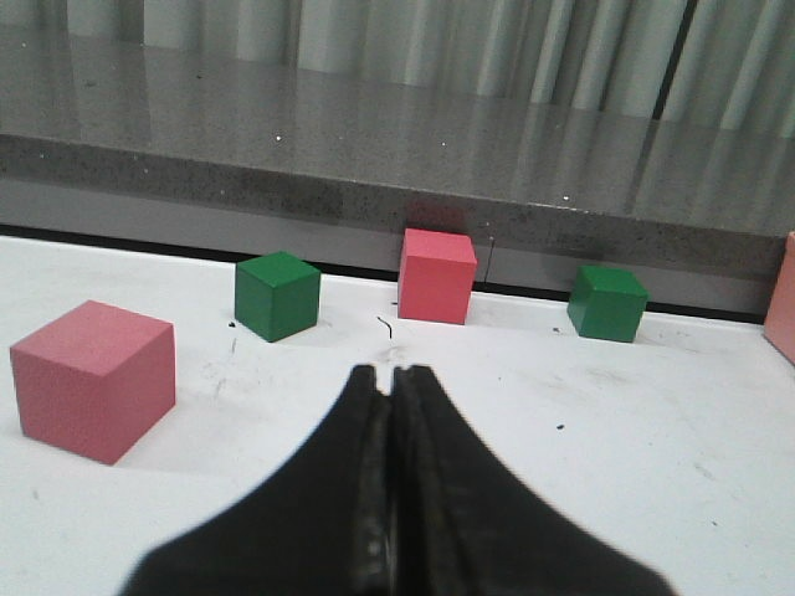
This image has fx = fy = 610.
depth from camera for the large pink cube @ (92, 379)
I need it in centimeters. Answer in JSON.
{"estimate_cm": 31.6}

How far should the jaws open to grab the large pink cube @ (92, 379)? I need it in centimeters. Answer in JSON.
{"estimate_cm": 9.5}

